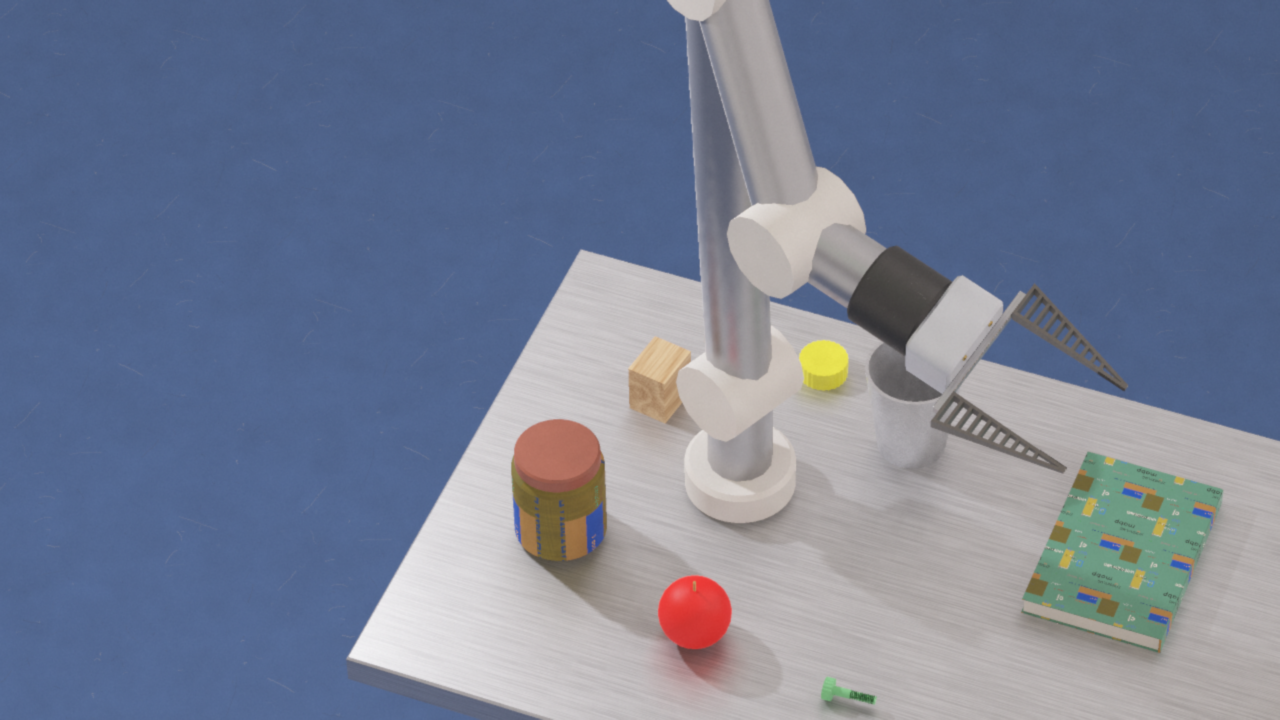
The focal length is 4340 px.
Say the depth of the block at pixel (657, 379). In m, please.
3.8 m

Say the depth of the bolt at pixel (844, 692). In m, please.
3.6 m

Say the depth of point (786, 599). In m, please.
3.7 m

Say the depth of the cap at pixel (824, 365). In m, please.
3.8 m

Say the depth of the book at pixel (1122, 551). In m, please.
3.7 m

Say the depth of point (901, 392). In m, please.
3.8 m

